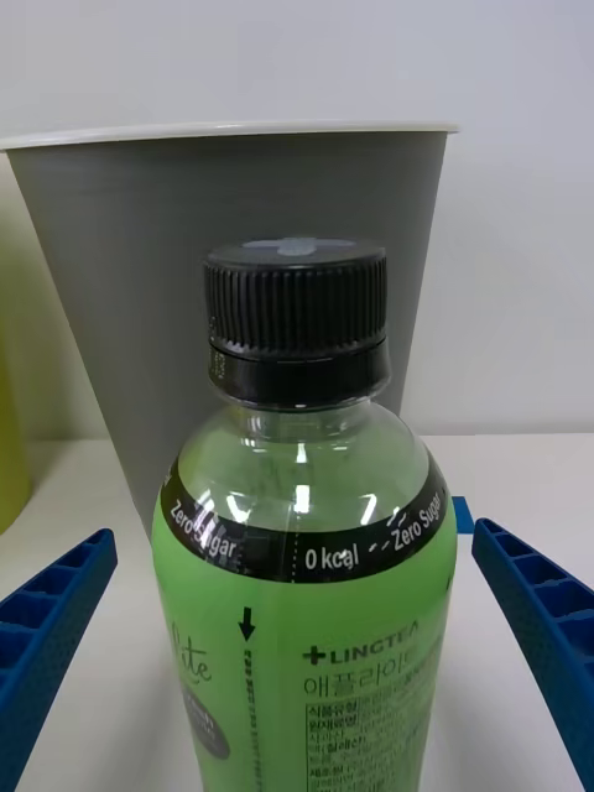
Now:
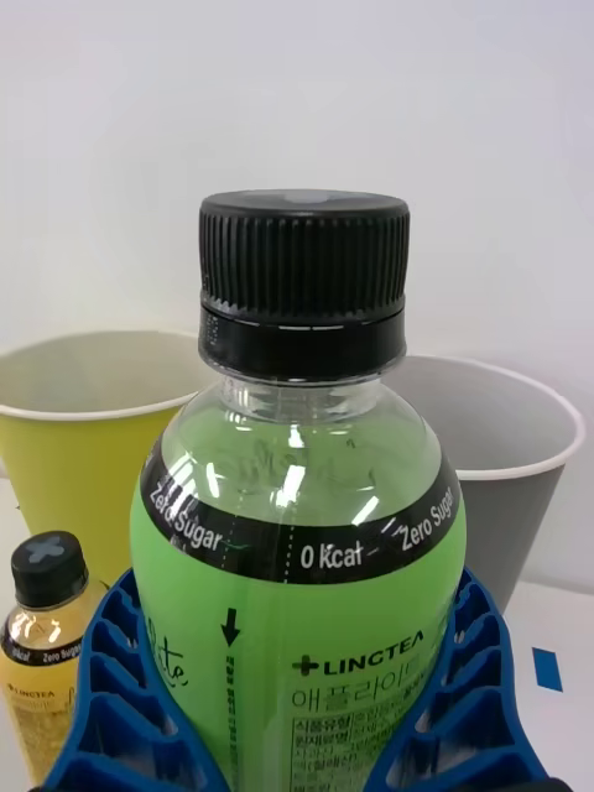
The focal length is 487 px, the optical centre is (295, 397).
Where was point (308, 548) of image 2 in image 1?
moved
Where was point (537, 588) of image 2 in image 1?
[436, 438]
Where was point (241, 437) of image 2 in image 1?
moved
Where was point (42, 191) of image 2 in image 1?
out of view
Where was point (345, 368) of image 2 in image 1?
moved
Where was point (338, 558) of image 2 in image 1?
moved
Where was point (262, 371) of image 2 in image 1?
moved
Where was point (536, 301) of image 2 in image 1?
[380, 33]
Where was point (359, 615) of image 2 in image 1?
moved
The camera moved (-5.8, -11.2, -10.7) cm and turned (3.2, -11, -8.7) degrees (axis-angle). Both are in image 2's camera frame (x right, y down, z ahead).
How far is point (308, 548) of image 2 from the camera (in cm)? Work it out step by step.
In image 1: it moved, so can't triangulate
Depth ≈ 11.1 cm
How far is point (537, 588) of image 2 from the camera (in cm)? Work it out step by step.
In image 1: (436, 438)
Lens distortion: small
Without the rotation = (436, 438) rotated by (-3.2, 11, 8.7) degrees = (535, 500)
Disparity in y = 500 − 588 = -88 px
Pixels from centre = 500 − 397 = 103 px
Depth = (focal length × move down − pixels from centre × move ahead) ÷ disparity = (487 × (-11.2) − 103 × (-10.7)) ÷ (-88) = (-5454.4 − (-1102.1)) ÷ (-88) = -4352.3 ÷ (-88) = 49.5 cm
